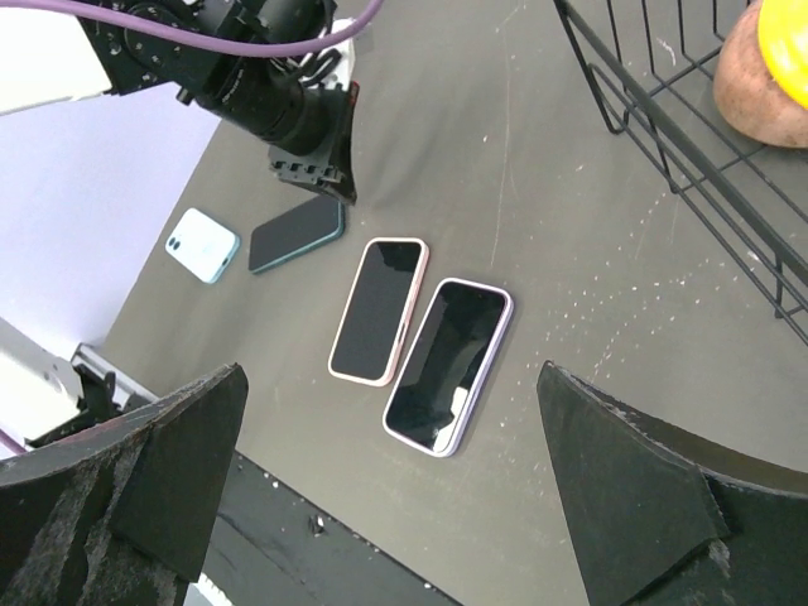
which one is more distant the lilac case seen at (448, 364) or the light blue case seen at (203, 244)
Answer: the light blue case
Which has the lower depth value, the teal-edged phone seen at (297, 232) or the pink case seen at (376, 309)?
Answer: the pink case
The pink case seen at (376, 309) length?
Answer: 0.152m
